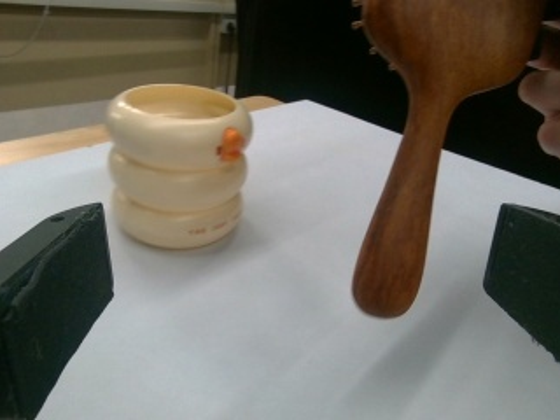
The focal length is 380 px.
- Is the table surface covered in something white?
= Yes, it is
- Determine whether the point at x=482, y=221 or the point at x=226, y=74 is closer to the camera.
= point at x=482, y=221
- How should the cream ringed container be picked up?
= Grip it gently around its sides and keep it upright.
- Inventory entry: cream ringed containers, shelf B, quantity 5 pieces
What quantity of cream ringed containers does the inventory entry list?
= 5 pieces
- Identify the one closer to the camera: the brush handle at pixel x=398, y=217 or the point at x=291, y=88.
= brush handle at pixel x=398, y=217
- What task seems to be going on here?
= Handing a wooden brush to the gripper
